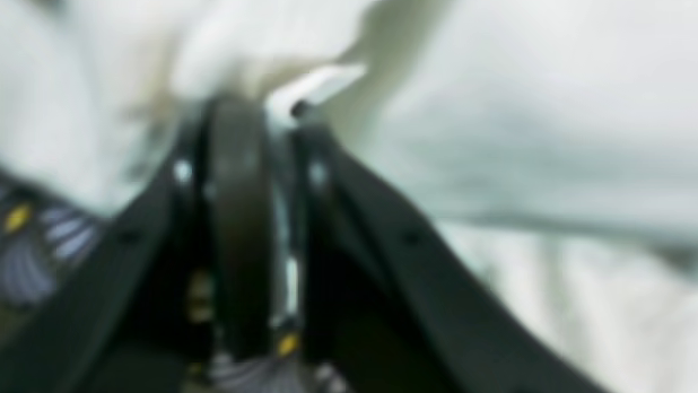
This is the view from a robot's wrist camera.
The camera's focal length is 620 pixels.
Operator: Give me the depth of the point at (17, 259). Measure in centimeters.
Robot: It's 14.2 cm away.
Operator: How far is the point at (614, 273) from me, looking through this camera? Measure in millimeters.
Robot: Its depth is about 187 mm.
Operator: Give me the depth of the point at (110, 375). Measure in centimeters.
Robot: 6.6 cm.
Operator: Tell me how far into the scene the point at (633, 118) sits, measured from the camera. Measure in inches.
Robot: 6.3 in or so.
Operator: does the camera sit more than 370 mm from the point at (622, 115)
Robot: no
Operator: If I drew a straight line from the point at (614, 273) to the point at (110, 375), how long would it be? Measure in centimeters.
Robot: Looks like 15.7 cm.
